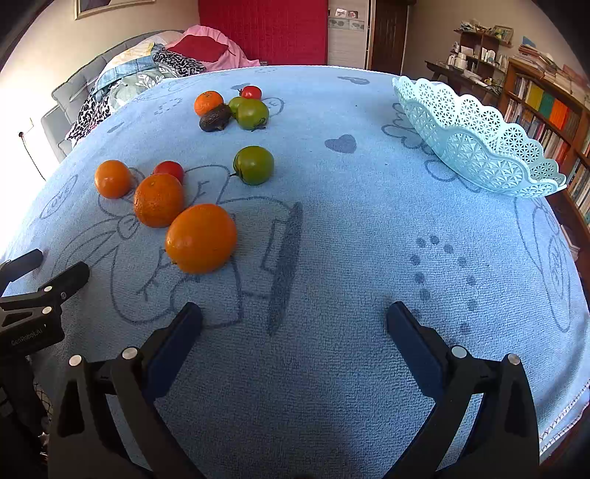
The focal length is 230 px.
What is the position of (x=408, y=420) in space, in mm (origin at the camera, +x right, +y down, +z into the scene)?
(57, 87, 73)

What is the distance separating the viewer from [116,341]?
9.7 centimetres

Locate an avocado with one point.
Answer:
(215, 118)

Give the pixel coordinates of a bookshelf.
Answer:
(545, 110)

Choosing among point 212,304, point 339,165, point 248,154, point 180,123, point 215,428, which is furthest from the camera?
point 180,123

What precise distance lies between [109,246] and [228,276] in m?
0.110

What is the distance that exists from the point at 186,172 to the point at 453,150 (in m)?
0.223

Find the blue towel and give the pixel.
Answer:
(332,258)

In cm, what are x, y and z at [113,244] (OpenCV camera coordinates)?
(-14.1, 0.2, 13.8)

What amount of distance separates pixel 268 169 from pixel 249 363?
0.413 feet

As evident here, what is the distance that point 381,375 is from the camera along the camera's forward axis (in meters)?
0.090

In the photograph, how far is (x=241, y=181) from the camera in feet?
0.556

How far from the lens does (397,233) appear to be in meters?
0.137

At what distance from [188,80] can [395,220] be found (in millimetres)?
534

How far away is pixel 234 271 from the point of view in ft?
0.413

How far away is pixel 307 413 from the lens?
82 mm

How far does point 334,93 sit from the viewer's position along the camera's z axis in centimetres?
29.0

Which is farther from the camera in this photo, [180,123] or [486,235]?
[180,123]

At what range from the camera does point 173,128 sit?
23.8cm

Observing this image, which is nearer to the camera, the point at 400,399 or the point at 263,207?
the point at 400,399
